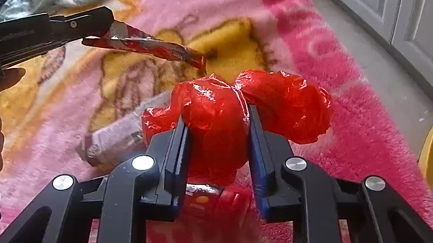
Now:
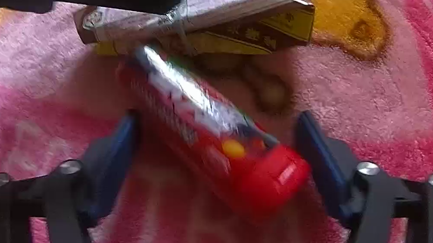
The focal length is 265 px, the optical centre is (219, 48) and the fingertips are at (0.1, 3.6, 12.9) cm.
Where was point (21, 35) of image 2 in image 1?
[35, 171]
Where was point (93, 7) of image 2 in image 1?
[89, 141]
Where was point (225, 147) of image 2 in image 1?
[198, 200]
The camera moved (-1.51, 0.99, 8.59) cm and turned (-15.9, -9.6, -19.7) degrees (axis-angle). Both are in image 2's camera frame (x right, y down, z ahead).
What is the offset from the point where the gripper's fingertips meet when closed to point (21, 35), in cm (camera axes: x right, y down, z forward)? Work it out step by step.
In image 1: (35, 171)
Lens distortion: too large to triangulate
Depth by eye ≈ 17.7 cm
Right of the camera ≈ -16.7 cm
Down from the camera ≈ -1.1 cm
Offset = (right, down, depth) - fingertips = (-16.7, -1.1, 17.7) - (0.1, 3.6, 12.9) = (-16.8, -4.7, 4.8) cm
Between the fingers? no
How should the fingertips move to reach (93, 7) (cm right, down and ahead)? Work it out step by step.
In image 1: (89, 141)
Lens distortion: too large to triangulate
Depth by eye ≈ 13.9 cm
Right of the camera ≈ -7.3 cm
Down from the camera ≈ -2.4 cm
Offset = (right, down, depth) - fingertips = (-7.3, -2.4, 13.9) - (0.1, 3.6, 12.9) = (-7.4, -6.0, 1.0) cm
Between the fingers? no
